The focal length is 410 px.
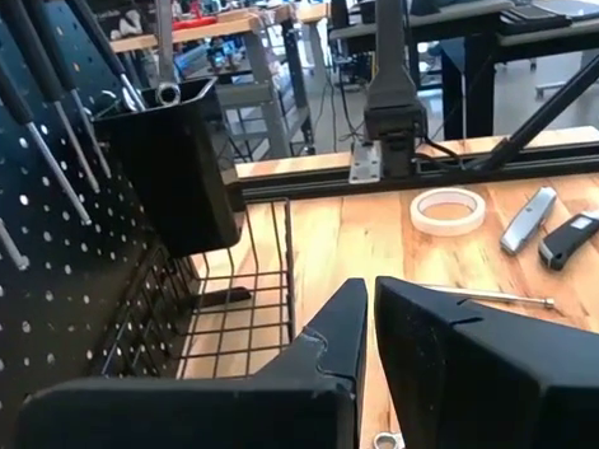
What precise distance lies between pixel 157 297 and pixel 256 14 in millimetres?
1745

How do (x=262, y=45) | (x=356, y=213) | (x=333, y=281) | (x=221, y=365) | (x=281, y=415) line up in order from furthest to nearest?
(x=262, y=45) > (x=356, y=213) > (x=333, y=281) > (x=221, y=365) > (x=281, y=415)

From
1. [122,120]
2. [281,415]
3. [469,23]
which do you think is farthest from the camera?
[469,23]

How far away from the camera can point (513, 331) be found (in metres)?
0.054

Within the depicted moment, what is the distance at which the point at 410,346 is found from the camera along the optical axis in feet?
0.255

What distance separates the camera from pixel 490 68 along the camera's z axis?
0.988 metres

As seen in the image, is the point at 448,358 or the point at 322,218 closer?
the point at 448,358

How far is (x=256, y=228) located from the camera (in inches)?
24.88

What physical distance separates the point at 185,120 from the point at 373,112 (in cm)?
35.2

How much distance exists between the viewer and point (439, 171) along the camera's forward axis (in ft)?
2.059

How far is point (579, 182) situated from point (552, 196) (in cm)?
7.9

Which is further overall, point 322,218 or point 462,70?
point 462,70

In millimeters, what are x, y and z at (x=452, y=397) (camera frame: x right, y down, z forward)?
(22, 25, 58)

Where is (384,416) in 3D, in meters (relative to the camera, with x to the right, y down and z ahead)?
(0.070, 0.156, 0.328)

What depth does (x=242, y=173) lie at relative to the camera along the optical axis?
0.791 metres

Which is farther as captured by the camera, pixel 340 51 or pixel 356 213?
pixel 340 51

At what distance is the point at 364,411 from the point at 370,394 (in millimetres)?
16

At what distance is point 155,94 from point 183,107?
0.059 m

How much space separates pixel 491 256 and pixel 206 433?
19.19 inches

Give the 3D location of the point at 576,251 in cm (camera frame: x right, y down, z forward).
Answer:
(31.5, 3.0, 43.9)

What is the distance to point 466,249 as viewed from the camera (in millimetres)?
485

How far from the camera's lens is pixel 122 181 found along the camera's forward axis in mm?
386

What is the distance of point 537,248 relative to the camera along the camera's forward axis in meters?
0.455
